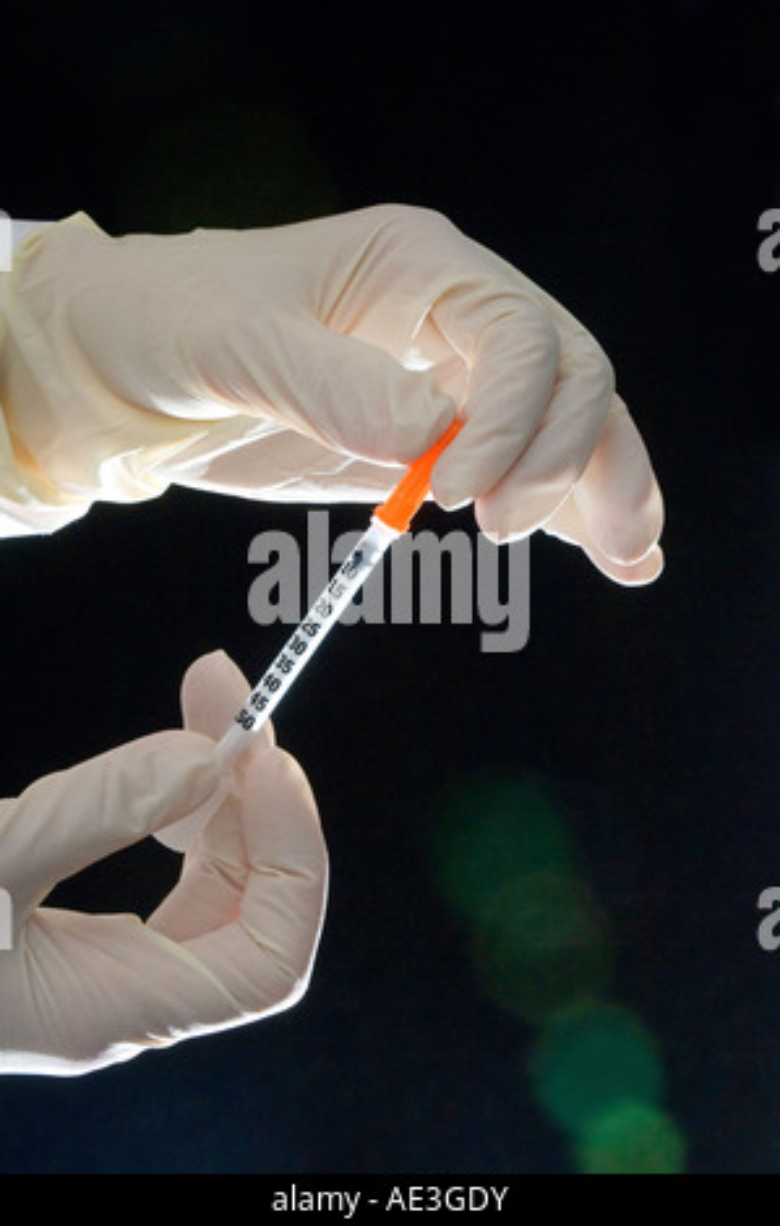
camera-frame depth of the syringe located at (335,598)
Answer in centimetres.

48.9 centimetres.

